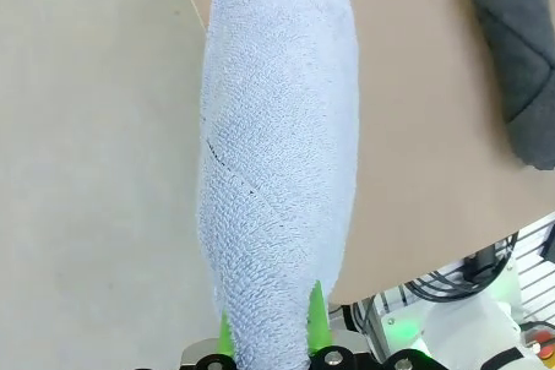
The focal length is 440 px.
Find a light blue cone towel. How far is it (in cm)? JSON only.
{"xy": [278, 170], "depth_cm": 13.6}
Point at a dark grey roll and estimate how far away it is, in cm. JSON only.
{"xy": [526, 64], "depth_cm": 34.7}
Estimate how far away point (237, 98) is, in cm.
14.7
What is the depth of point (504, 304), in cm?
58.5
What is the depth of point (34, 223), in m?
1.411
